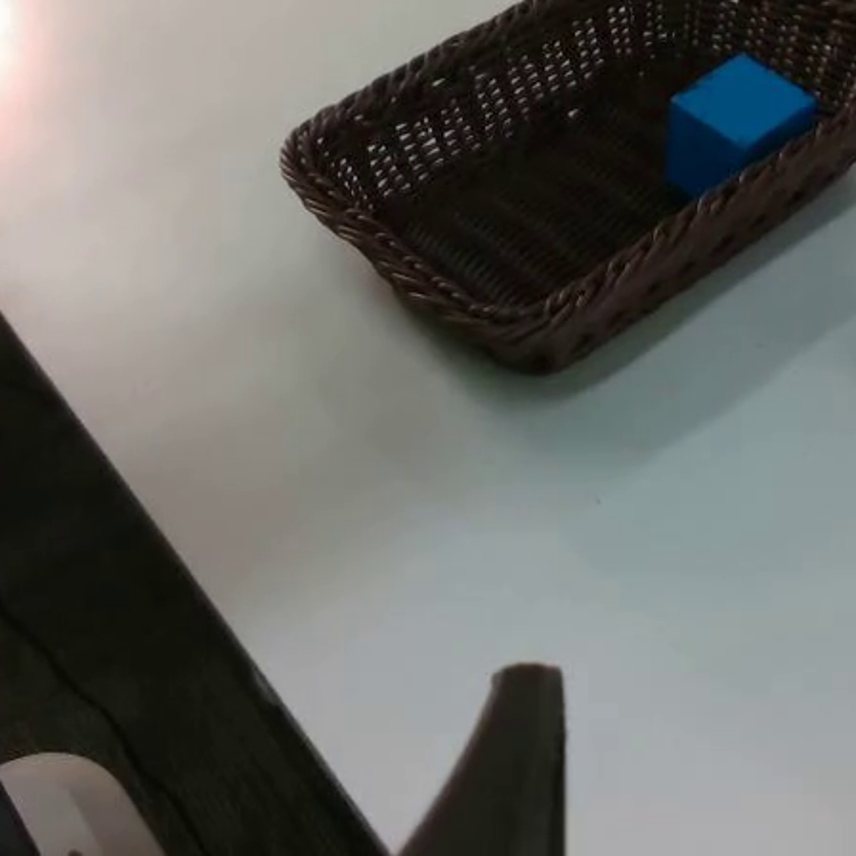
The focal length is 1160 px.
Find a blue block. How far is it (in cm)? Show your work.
Location: (742, 111)
Edge pixels: (666, 157), (790, 82)
Span in pixels = √((790 − 666)² + (157 − 82)²) = 145 px
Physical span ≈ 6.8 cm
Depth = focal length × physical span ÷ span in pixels = 1160 × 6.8 ÷ 145 = 54.4 cm
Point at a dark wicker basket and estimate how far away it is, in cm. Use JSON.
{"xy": [492, 172], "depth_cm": 62.6}
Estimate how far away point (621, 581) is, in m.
0.463
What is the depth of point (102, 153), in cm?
68.5
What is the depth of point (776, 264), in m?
0.577
